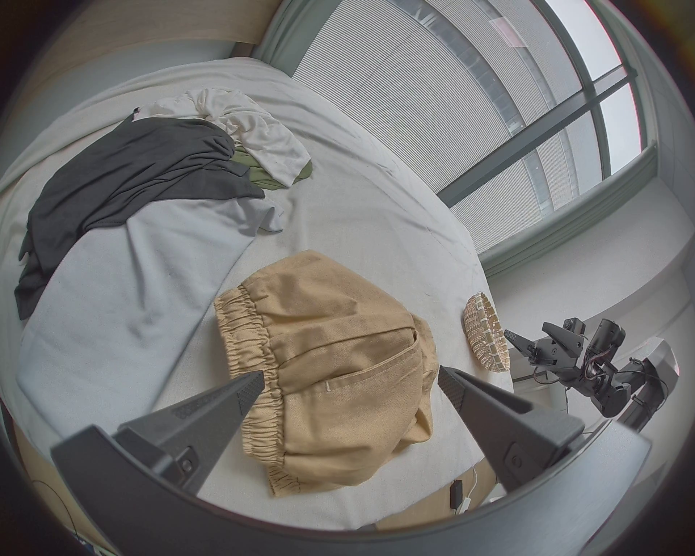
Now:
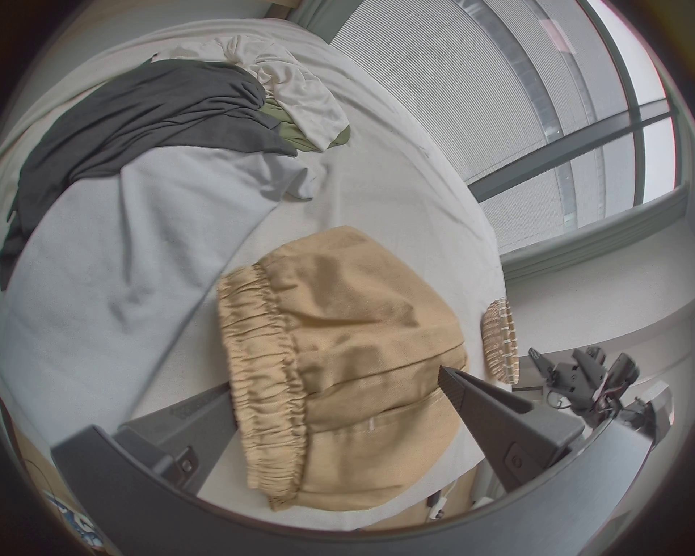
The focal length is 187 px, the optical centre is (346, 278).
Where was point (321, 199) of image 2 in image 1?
[290, 230]
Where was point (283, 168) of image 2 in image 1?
[255, 209]
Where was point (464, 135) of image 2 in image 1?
[426, 147]
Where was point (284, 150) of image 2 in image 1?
[254, 194]
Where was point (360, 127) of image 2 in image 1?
[322, 159]
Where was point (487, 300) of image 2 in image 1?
[465, 297]
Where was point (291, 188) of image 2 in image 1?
[263, 224]
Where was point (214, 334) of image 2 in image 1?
[214, 341]
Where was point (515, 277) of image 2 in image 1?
[498, 271]
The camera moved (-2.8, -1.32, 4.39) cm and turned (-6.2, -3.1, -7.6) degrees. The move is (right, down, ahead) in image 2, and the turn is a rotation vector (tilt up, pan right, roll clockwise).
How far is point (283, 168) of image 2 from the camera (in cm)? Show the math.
Match in image 1: (255, 209)
Lens distortion: too large to triangulate
Estimated depth ≈ 17.7 cm
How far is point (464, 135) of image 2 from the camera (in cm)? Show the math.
Match in image 1: (426, 147)
Lens distortion: too large to triangulate
Estimated depth ≈ 87.2 cm
